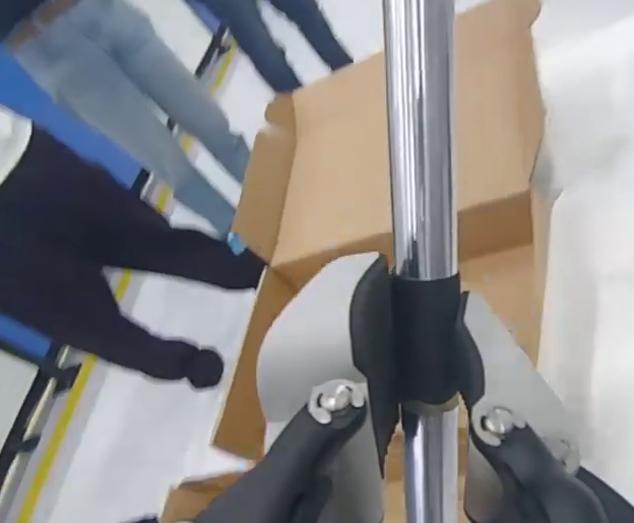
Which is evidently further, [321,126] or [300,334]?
[321,126]

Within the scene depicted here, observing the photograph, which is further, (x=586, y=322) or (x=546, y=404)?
(x=586, y=322)

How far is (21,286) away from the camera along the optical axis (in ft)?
3.139

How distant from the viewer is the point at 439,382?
0.123 metres

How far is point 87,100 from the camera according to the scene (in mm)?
1352

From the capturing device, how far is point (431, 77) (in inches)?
4.49

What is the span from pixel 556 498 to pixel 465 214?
15.91 inches

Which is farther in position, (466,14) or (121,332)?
(121,332)

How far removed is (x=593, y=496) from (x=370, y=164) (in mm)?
519

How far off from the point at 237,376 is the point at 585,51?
1.799ft

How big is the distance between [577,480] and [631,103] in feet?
1.716

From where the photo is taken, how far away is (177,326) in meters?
1.872

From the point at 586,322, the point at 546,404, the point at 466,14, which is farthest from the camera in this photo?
the point at 466,14

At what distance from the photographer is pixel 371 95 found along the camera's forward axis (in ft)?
1.961

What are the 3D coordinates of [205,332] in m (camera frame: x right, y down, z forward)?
(-0.376, 0.244, 1.716)

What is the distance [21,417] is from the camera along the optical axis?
6.452 ft

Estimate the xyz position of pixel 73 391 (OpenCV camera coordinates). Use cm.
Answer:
(-100.2, 53.9, 211.0)

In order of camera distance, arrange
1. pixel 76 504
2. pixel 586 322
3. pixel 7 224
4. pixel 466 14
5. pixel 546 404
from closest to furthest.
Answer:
pixel 546 404
pixel 586 322
pixel 466 14
pixel 7 224
pixel 76 504

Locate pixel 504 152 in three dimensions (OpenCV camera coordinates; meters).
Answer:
(0.171, -0.100, 0.434)

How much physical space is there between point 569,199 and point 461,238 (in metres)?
0.118

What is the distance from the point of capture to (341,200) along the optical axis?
22.00 inches

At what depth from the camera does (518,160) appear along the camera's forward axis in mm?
419

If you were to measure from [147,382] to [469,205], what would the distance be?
156.6cm
